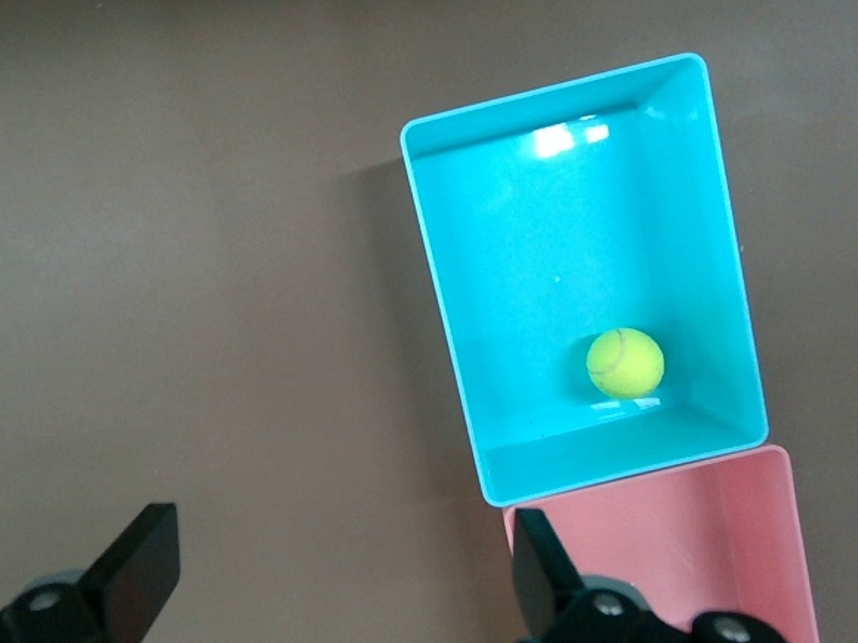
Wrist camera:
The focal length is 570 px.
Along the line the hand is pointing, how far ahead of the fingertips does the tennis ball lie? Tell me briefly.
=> Something like 0.332 meters.
